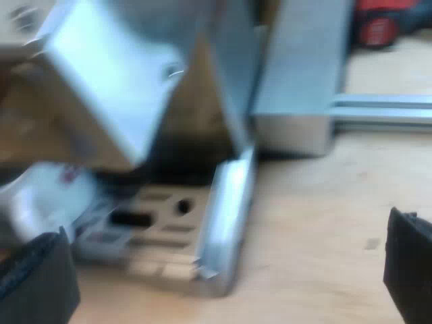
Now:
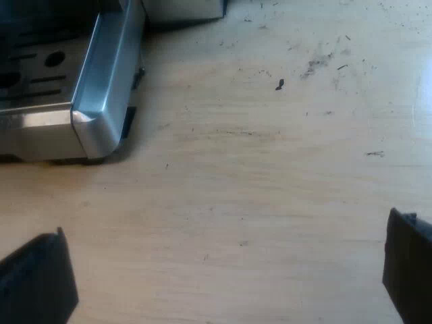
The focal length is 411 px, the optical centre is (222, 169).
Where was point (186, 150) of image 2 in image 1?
[286, 296]
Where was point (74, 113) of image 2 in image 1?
[200, 268]
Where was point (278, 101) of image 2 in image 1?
[372, 262]
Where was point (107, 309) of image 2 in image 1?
out of view
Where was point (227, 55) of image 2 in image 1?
[327, 198]
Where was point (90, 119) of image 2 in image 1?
[212, 274]
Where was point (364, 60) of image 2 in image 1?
out of view
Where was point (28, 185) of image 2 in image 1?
[152, 301]
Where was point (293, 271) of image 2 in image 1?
out of view
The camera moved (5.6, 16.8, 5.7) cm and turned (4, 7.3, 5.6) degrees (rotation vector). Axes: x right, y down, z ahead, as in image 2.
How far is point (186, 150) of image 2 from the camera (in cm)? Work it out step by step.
Match in image 1: (286, 296)
Lens distortion: small
Without the rotation = (286, 296) rotated by (-4, -7.3, -5.6) degrees = (248, 322)
Disparity in y = 322 - 150 = 172 px
Pixels from centre = 322 - 169 = 153 px
Depth = (focal length * move down - pixels from centre * move ahead) / disparity = (411 * 16.8 - 153 * 5.7) / 172 = (6904.8 - 872.1) / 172 = 6032.7 / 172 = 35.1 cm
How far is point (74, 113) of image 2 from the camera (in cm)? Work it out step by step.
Match in image 1: (200, 268)
Lens distortion: small
Without the rotation = (200, 268) rotated by (-4, -7.3, -5.6) degrees = (158, 305)
Disparity in y = 305 - 113 = 192 px
Pixels from centre = 305 - 169 = 136 px
Depth = (focal length * move down - pixels from centre * move ahead) / disparity = (411 * 16.8 - 136 * 5.7) / 192 = (6904.8 - 775.2) / 192 = 6129.6 / 192 = 31.9 cm
